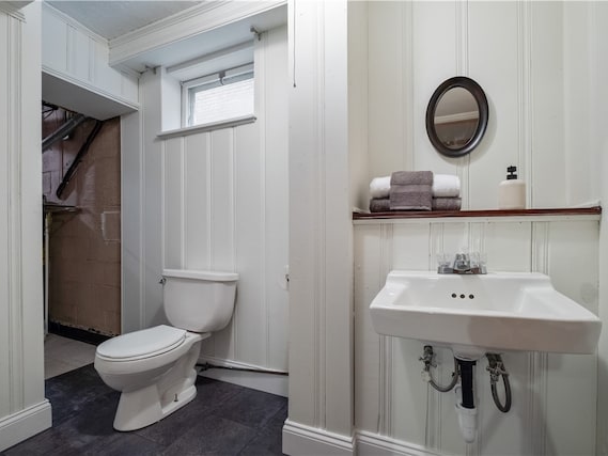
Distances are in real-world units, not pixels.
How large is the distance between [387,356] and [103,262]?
7.39 feet

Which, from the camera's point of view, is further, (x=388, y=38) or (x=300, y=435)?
(x=388, y=38)

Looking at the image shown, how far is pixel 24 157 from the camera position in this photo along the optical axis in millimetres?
1351

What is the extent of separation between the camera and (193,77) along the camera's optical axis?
7.00ft

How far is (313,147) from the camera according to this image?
1.22m

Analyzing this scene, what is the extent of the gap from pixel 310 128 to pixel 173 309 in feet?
4.27

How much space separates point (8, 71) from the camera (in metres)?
1.30

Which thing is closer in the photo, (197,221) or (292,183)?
(292,183)

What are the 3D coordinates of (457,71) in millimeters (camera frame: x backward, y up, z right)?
(-1349, 709, 694)

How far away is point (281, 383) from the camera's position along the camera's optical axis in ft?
5.57

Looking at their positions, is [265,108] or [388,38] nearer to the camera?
[388,38]

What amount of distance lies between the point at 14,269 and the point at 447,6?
7.47 feet

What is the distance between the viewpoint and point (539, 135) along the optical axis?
4.04 ft

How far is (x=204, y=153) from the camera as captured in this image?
1912 mm

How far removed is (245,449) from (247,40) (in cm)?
216

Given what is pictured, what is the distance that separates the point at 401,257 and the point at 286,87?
115cm

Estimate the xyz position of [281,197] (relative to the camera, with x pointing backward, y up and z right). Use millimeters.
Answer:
(-1697, 177, -129)

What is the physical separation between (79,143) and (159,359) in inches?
82.2

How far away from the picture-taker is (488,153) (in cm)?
130

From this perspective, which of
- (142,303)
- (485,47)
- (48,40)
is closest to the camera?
(485,47)

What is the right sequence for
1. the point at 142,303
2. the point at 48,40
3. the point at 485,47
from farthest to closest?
the point at 142,303 > the point at 48,40 > the point at 485,47

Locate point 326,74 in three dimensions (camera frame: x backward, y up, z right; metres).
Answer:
(-1.19, 0.62, 0.09)

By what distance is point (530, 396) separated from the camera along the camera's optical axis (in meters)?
1.03
